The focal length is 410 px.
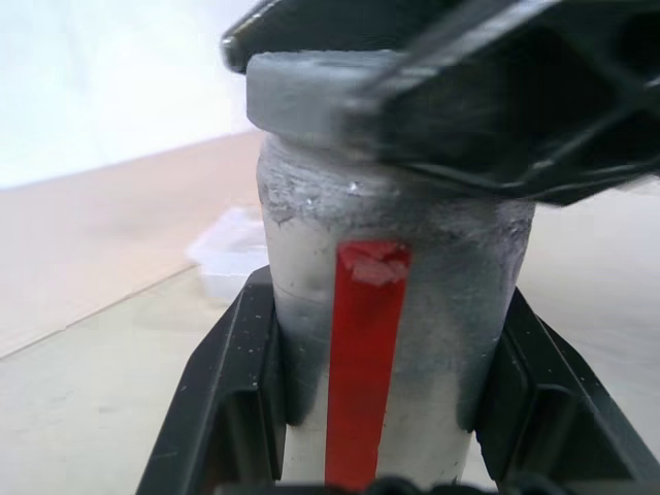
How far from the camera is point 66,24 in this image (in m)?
0.56

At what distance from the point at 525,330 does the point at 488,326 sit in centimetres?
1.0

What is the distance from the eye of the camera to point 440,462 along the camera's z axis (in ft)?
0.25

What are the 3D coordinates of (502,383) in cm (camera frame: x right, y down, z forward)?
(2.8, 2.2, 6.6)

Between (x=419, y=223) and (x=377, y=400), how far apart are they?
1.16 inches

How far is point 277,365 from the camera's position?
68mm

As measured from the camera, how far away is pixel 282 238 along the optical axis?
6.1cm

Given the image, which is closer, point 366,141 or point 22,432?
point 366,141

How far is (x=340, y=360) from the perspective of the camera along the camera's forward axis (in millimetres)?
60

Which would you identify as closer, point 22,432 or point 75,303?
point 22,432

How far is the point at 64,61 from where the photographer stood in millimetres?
572

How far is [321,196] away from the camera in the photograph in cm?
5.6

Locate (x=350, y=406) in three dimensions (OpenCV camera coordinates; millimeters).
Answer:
(3, 25, 64)

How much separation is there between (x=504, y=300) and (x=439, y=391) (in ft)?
0.06

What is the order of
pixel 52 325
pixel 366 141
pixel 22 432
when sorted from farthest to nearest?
pixel 52 325
pixel 22 432
pixel 366 141

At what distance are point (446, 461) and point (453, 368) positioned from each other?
0.03m

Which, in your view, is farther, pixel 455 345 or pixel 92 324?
pixel 92 324

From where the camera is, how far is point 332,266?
0.06 m

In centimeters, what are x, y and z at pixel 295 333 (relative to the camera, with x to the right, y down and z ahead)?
(-0.6, 1.4, 6.6)

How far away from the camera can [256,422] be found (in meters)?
0.06

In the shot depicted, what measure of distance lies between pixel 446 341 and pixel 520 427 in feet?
0.06

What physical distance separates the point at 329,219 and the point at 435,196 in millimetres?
14

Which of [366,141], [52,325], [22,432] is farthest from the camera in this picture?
[52,325]
